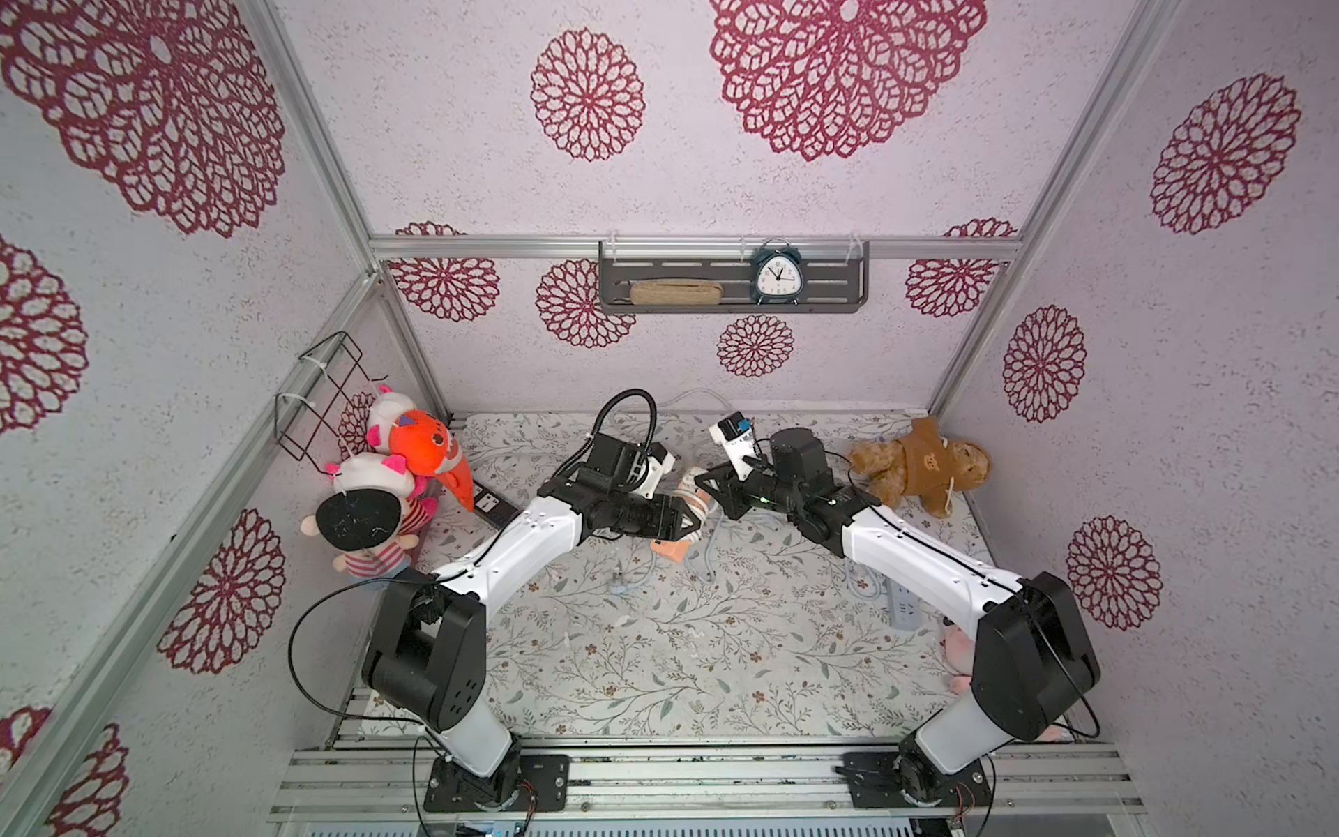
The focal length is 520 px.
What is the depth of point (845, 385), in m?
1.244
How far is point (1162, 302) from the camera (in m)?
0.716
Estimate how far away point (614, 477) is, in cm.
70.8
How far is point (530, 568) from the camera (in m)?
0.559
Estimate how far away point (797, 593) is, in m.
0.952
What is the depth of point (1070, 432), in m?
0.880
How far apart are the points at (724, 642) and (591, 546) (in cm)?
31.2
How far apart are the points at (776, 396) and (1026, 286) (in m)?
0.528
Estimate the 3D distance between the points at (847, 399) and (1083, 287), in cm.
50.3
